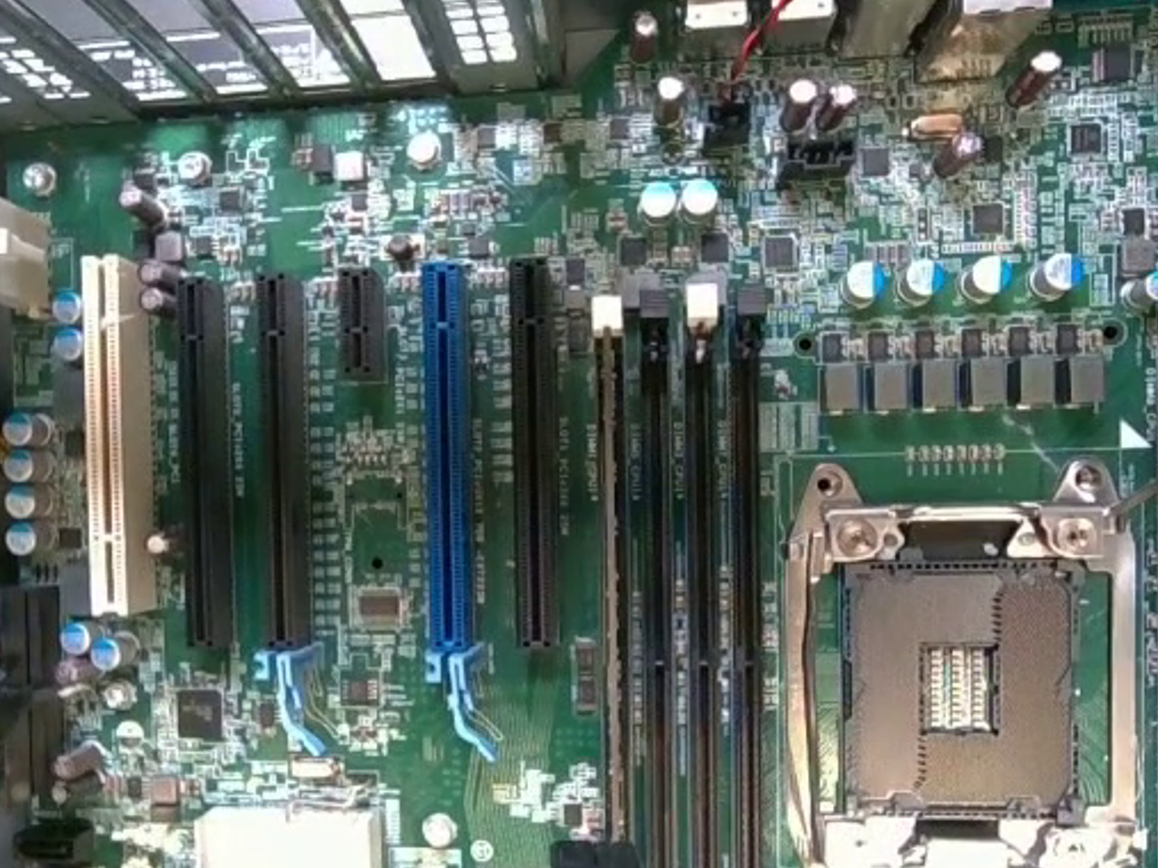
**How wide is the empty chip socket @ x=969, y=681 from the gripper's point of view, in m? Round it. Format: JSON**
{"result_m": 0.05}

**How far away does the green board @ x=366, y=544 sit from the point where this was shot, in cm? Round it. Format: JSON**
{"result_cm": 22}

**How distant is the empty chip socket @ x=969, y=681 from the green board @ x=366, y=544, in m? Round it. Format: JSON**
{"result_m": 0.15}

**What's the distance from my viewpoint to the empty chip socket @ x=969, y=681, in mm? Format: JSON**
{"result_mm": 205}

